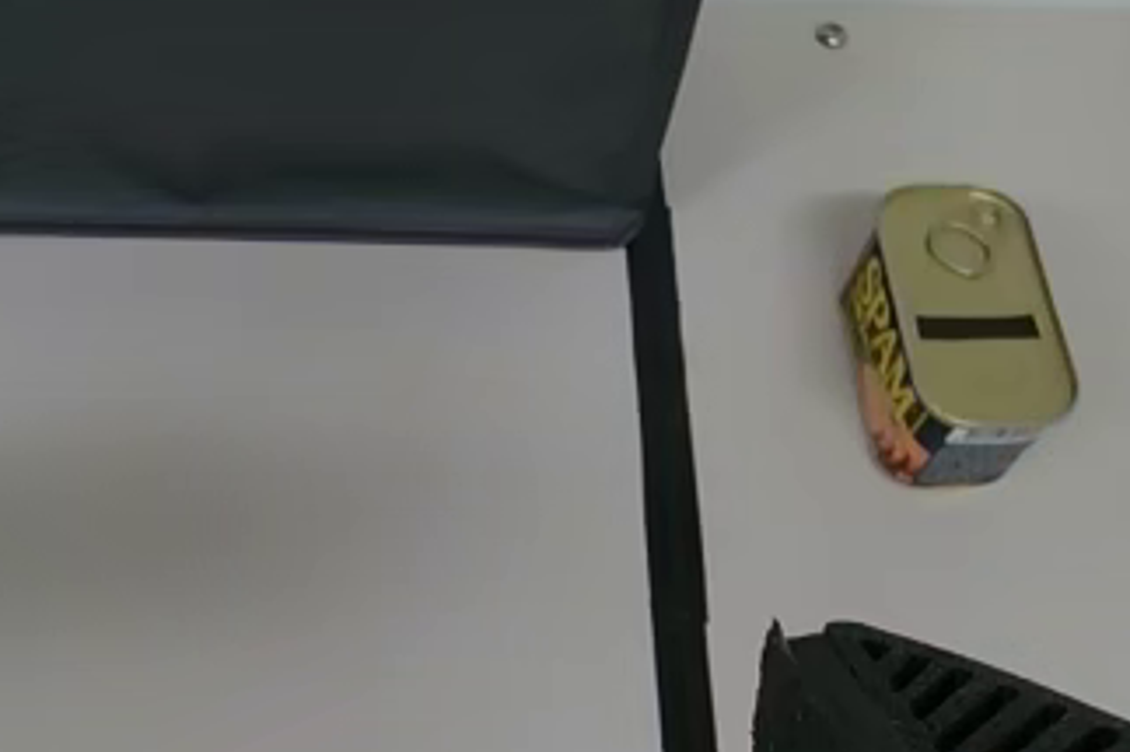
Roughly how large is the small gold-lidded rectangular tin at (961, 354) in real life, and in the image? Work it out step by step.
True size: about 10.6 cm
Edge pixels: (934, 186), (982, 480)
Size in pixels = sqrt((982 - 934)^2 + (480 - 186)^2) = 298 px
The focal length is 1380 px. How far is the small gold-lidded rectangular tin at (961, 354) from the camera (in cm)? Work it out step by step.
Depth = focal length * true size / size in pixels = 1380 * 10.6 / 298 = 49.1 cm
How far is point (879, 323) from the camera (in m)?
0.48
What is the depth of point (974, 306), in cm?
46.8
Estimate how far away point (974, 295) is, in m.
0.47
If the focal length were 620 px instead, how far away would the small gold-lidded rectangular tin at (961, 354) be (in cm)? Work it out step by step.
Depth = focal length * true size / size in pixels = 620 * 10.6 / 298 = 22.1 cm
